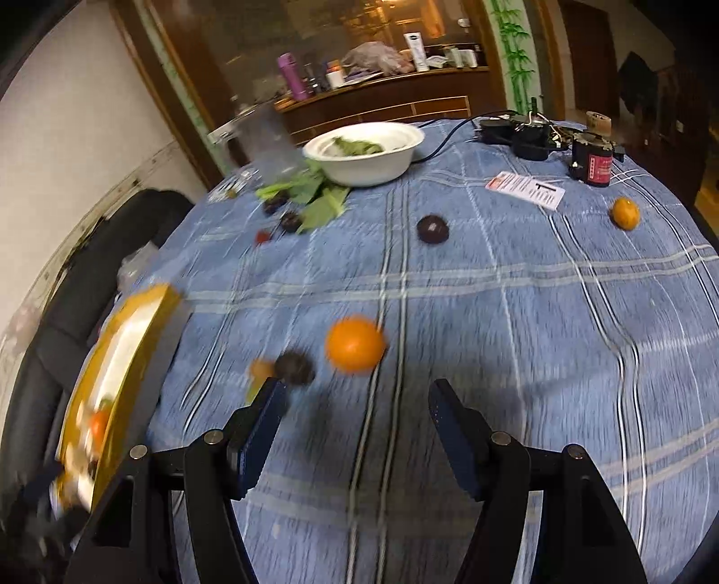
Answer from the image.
For the lone dark plum at (432, 229), the width is 2.8 centimeters.
